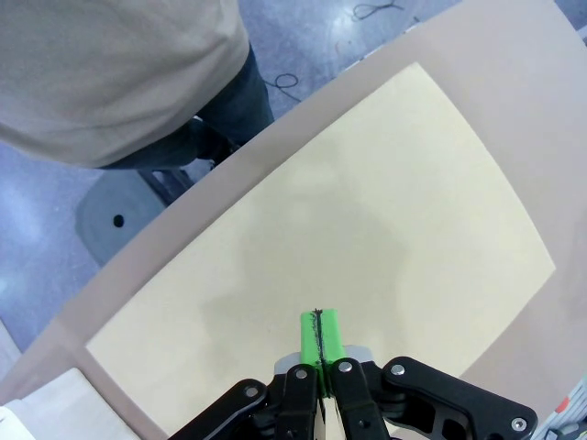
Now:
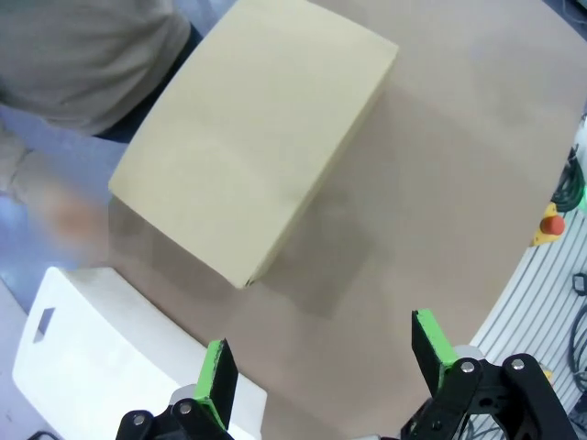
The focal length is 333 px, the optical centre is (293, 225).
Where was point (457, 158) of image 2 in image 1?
[516, 351]
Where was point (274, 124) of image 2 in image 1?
[375, 353]
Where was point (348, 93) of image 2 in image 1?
[480, 327]
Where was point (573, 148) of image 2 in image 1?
out of view
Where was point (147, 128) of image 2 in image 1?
[163, 287]
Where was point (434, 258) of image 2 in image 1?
out of view
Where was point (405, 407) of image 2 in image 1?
out of view
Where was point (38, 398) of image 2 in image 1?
out of view
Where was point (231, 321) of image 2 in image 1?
out of view
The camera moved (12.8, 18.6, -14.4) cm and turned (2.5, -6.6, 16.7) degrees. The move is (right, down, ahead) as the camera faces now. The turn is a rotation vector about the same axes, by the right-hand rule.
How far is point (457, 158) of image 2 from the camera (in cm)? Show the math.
In image 1: (516, 351)
Lens distortion: too large to triangulate
Estimated depth ≈ 45.2 cm
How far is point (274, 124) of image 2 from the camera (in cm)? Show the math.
In image 1: (375, 353)
Lens distortion: too large to triangulate
Estimated depth ≈ 35.1 cm
